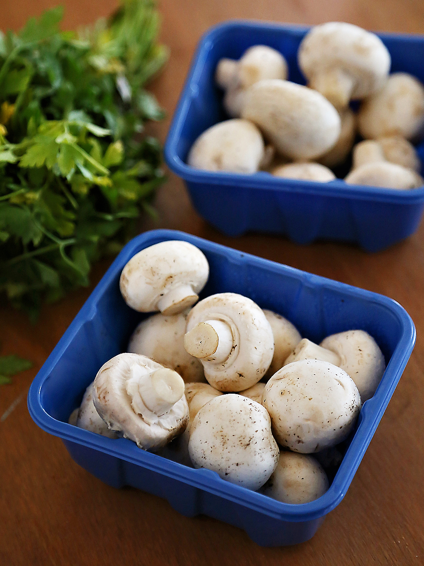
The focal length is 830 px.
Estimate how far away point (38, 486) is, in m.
0.388
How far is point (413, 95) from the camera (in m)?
0.472
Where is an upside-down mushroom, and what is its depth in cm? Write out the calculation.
Pixel: (230, 340)
Opposite edges: (211, 296), (249, 386)
Span in the image = sqrt((249 - 211)**2 + (386 - 296)**2) = 98 px
True span ~ 4.3 cm
Distance = focal length * true span / span in the image = 830 * 4.3 / 98 = 36.4 cm
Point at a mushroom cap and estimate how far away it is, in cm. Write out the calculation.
Pixel: (311, 406)
Opposite edges: (265, 408), (359, 402)
Span in the image = sqrt((359 - 265)**2 + (408 - 402)**2) = 94 px
True span ~ 3.9 cm
Distance = focal length * true span / span in the image = 830 * 3.9 / 94 = 34.4 cm
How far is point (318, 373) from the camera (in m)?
0.343
